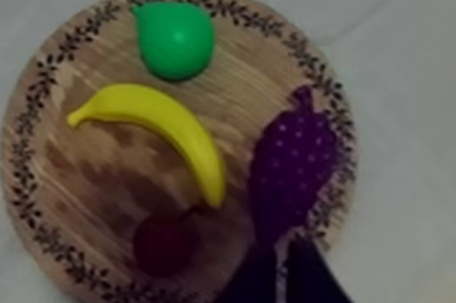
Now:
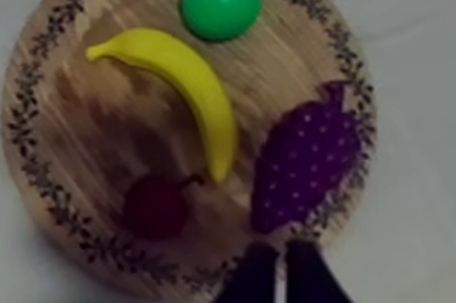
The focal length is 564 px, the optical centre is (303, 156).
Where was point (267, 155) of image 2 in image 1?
[255, 171]
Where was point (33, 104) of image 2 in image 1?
[31, 178]
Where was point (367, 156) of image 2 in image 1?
[350, 149]
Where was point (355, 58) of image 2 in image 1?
[317, 61]
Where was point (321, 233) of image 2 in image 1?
[325, 231]
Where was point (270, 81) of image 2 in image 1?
[243, 103]
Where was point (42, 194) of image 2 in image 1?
[57, 258]
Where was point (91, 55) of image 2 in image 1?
[72, 122]
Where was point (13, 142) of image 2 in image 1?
[21, 217]
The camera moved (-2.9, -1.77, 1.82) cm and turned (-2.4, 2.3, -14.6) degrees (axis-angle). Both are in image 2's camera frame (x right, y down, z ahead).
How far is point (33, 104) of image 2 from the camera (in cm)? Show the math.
Same point in image 1: (31, 178)
Lens distortion: too large to triangulate
Depth ≈ 39.6 cm
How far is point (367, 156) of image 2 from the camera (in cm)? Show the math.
Same point in image 1: (350, 149)
Lens distortion: small
With the camera's turn undone = (350, 149) rotated by (2.4, -2.3, 14.6) degrees = (331, 135)
Disparity in x = 331 - 367 = -36 px
Pixels from centre = 331 - 303 = 28 px
Depth = (focal length × move right - pixels from centre × move ahead) / disparity = (564 × (-2.9) - 28 × 1.82) / (-36) = (-1635.6 - 50.96) / (-36) = -1686.56 / (-36) = 46.8 cm
